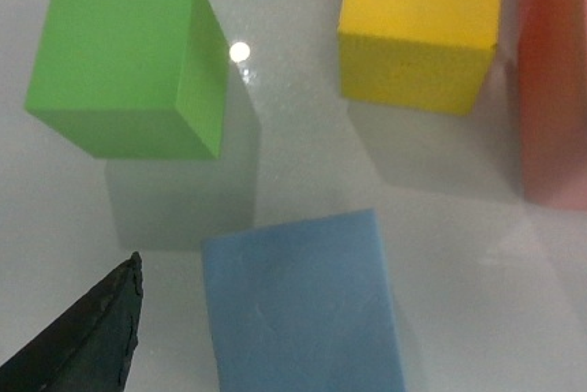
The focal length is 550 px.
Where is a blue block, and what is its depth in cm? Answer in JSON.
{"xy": [298, 298], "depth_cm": 17.1}
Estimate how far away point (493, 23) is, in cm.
19.9
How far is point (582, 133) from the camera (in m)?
0.154
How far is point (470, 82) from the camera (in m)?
0.221
